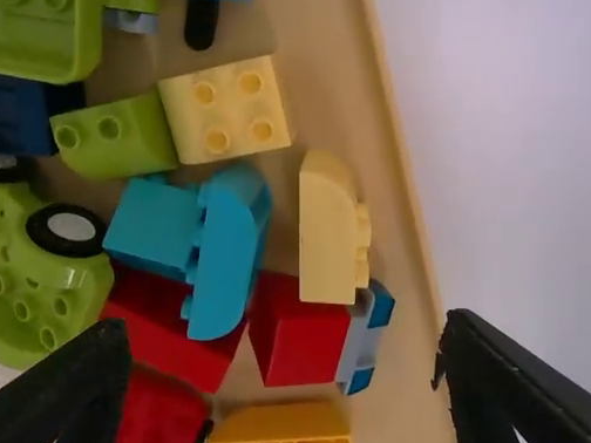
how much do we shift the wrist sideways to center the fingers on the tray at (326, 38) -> Right: 1.5 cm
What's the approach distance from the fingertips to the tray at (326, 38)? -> 9.9 cm
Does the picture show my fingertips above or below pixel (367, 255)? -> Below
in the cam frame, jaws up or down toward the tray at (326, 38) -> Up
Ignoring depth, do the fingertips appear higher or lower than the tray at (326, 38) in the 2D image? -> Lower
